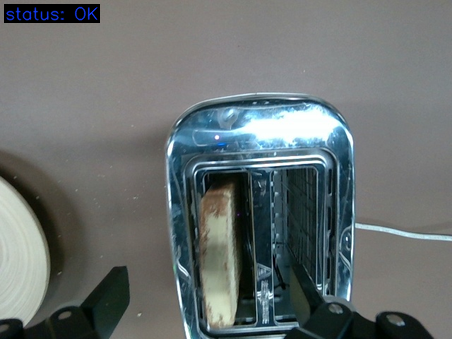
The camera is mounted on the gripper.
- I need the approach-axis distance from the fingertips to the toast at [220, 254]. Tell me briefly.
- 1.9cm along the approach axis.
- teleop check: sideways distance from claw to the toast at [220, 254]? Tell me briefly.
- Estimate: 0.6cm right.
